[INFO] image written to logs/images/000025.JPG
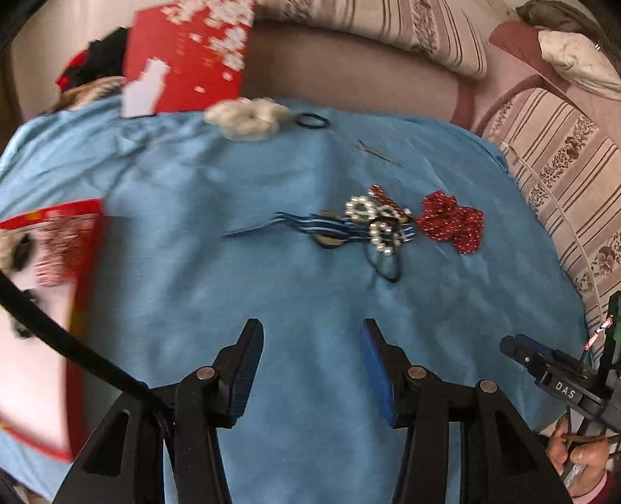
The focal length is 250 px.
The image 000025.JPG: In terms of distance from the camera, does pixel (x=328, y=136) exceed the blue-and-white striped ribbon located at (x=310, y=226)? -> yes
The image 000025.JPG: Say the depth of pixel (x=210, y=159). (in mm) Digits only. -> 286
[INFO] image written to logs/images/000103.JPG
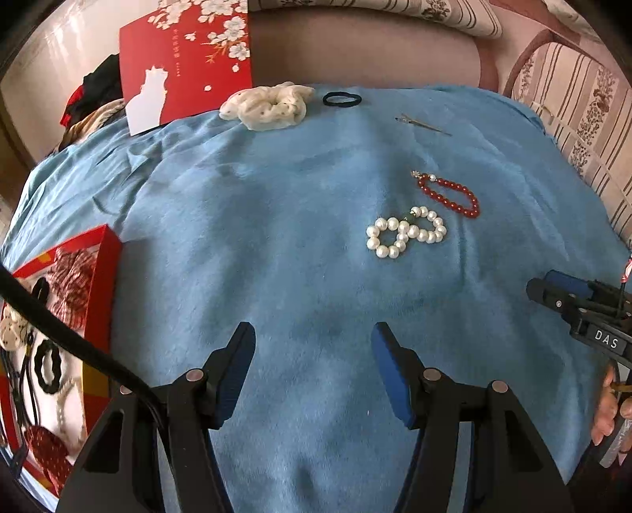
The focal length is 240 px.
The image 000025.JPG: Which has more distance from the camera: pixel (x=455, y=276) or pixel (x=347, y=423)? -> pixel (x=455, y=276)
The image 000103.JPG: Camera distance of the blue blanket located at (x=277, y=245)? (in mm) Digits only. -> 180
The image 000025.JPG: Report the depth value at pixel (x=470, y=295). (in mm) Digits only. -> 254
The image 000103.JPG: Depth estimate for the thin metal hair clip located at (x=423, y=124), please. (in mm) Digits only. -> 275
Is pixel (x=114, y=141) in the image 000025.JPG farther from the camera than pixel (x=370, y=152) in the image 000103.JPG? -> yes
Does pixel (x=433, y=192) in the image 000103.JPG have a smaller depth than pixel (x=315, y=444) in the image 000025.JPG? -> no
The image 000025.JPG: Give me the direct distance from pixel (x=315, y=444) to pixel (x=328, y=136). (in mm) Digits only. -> 399
